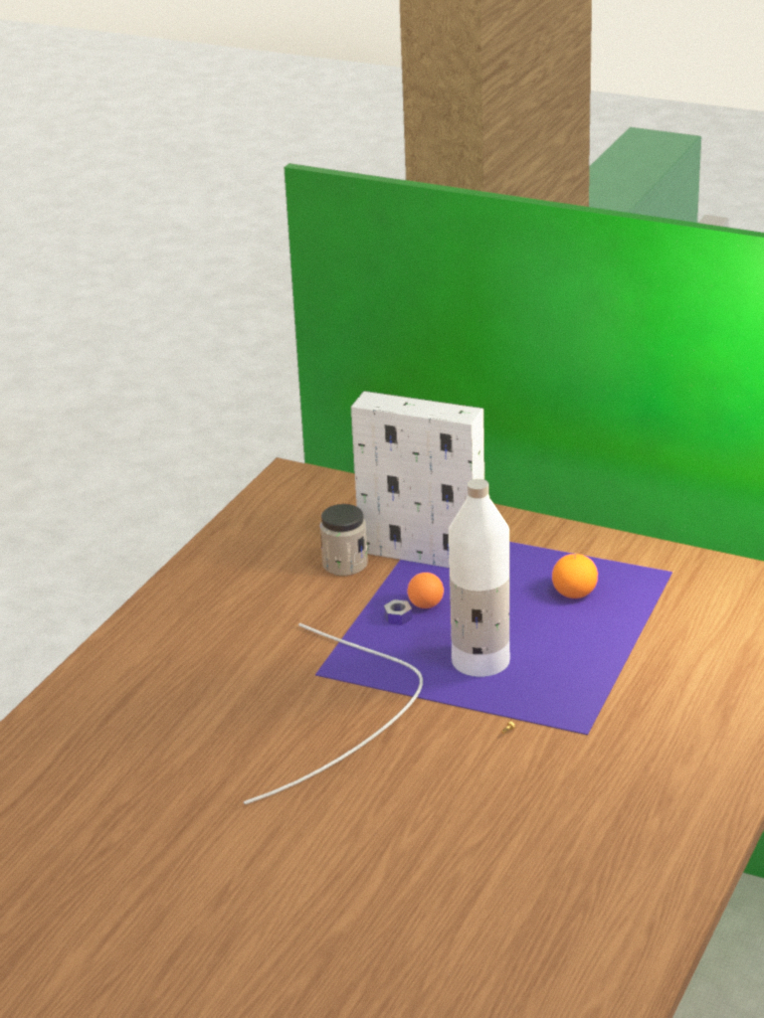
Distance from camera: which is greater, point (346, 469) or the jar at (343, 540)?
Point (346, 469).
From where this photo was taken, how far away is the bottle at (479, 585) (feet)? Roughly is fine.
9 feet.
I'd like to know the distance between the bottle at (479, 585) and the box at (414, 472). Measure in feet. Roughly is fine.
1 foot.
I need to know if the ball at (425, 591) is closer than 5 feet to the camera.
No.
Along the viewing direction, how far away is point (647, 410) (feet)? Roughly is fine.
11 feet.
Distance from camera to the box at (414, 472): does it exceed 18 feet?
No.
Next, the distance between the jar at (343, 540) and point (647, 410). Measure in feet. Roughly is fine.
2 feet.
Which has the lower depth value, point (387, 484) or point (12, 170)?
Point (387, 484).
